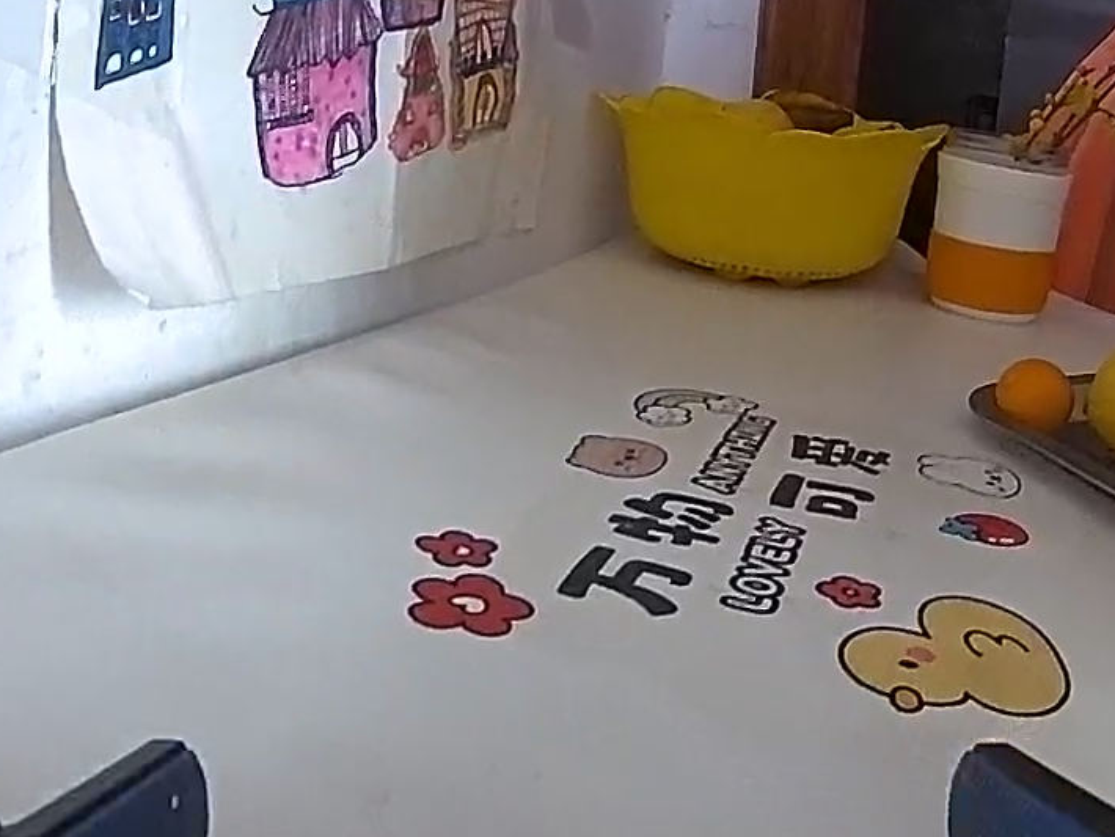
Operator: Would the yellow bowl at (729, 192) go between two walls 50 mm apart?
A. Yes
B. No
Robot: B. No
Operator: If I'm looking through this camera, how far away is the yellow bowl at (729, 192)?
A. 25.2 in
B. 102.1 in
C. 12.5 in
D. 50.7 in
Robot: A. 25.2 in
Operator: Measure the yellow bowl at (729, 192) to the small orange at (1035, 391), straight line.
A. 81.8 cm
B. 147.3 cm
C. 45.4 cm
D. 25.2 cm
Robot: D. 25.2 cm
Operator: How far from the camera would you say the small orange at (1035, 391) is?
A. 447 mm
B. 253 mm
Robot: A. 447 mm
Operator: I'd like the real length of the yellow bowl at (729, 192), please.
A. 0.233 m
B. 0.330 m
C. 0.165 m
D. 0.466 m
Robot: C. 0.165 m
